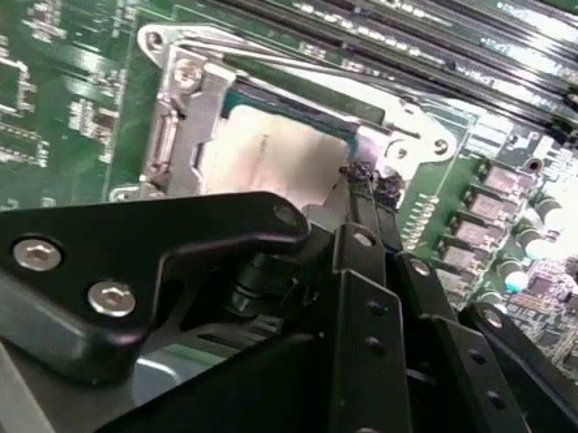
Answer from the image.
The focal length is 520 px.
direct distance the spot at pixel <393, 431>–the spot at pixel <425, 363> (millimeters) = 32
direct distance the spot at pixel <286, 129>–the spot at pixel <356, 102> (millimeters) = 23
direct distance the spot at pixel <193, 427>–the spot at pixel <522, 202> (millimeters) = 145
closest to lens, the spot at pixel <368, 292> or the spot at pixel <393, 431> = spot at pixel <393, 431>
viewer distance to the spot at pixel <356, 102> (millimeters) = 160
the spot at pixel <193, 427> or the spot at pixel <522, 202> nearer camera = spot at pixel <193, 427>
